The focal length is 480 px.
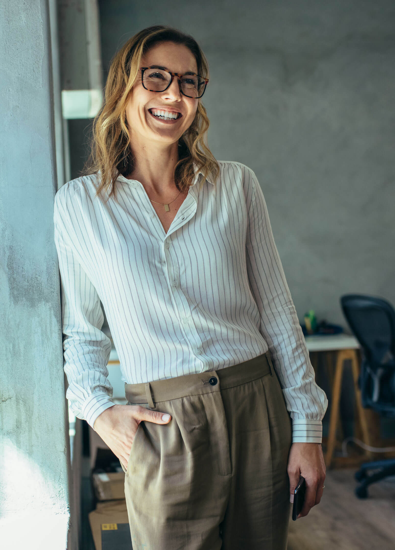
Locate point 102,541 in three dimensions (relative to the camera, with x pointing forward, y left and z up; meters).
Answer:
(1.45, 0.29, -0.80)

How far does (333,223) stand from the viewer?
418 centimetres

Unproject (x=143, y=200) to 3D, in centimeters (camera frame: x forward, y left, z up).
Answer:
(110, 12, 17)

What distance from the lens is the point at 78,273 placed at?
3.61 ft

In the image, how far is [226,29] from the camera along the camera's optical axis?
13.2 feet

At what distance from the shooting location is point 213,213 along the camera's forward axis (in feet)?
3.66

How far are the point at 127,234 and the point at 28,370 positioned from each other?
42 cm

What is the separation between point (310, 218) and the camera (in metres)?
4.16

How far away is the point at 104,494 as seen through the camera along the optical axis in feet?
6.49

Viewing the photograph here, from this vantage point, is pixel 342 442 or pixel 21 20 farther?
pixel 342 442

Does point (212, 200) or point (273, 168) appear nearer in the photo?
point (212, 200)

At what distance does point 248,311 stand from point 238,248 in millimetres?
151

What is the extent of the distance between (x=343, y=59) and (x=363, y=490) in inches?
133

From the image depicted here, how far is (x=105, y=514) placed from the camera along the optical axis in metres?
1.82

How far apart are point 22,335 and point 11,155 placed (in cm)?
42

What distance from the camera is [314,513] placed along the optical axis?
2.79 metres

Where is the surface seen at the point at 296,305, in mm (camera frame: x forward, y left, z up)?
(4117, -846, -263)

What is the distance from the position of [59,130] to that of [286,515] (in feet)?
5.92

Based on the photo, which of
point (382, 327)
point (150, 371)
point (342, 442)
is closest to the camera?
point (150, 371)

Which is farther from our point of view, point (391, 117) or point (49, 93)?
point (391, 117)

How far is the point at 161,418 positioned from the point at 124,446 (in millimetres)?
107

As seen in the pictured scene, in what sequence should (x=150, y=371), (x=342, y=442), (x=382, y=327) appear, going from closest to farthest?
(x=150, y=371), (x=382, y=327), (x=342, y=442)

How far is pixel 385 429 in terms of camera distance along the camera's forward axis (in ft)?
13.2
